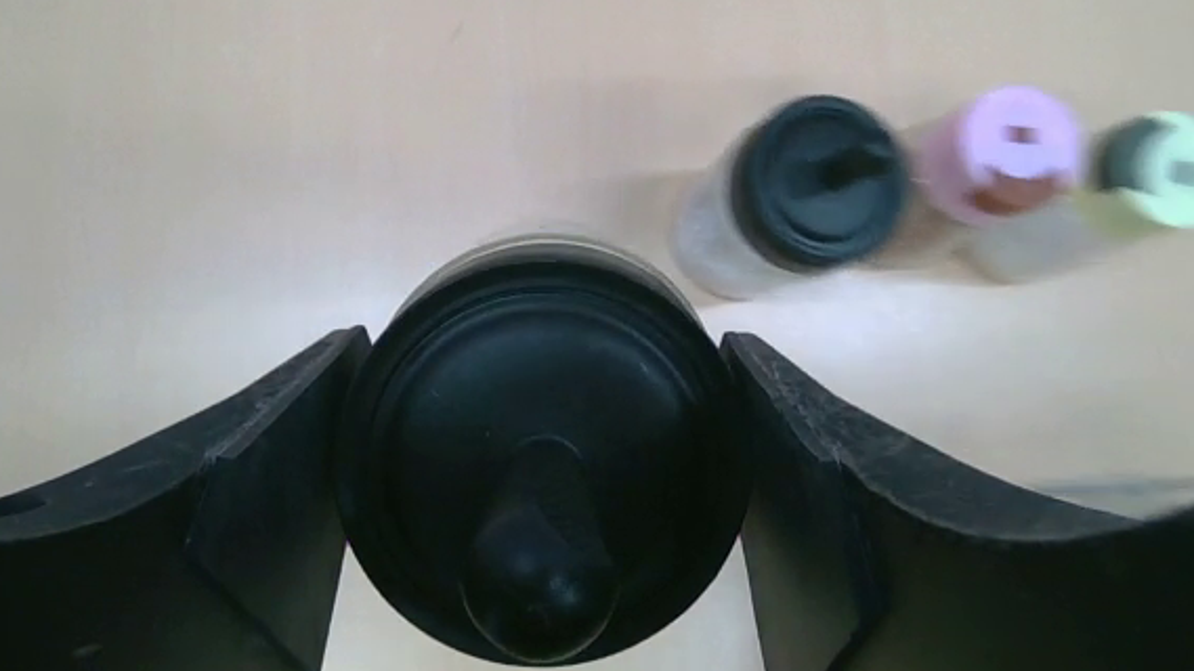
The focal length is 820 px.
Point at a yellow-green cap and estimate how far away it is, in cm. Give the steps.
Pixel: (1167, 162)
Endpoints: (1165, 112), (1165, 227)
Size in the image = 227 - 112 = 115 px
Actual size ≈ 4.7 cm
Depth = focal length * actual size / size in the image = 820 * 4.7 / 115 = 33.5 cm
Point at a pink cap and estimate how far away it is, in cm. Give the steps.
Pixel: (1008, 152)
Endpoints: (926, 193), (1076, 118)
Size in the image = sqrt((1076 - 926)^2 + (193 - 118)^2) = 168 px
Actual size ≈ 6.7 cm
Depth = focal length * actual size / size in the image = 820 * 6.7 / 168 = 32.7 cm
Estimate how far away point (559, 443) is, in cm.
11.3
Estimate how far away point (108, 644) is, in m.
0.067
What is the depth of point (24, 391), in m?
0.356
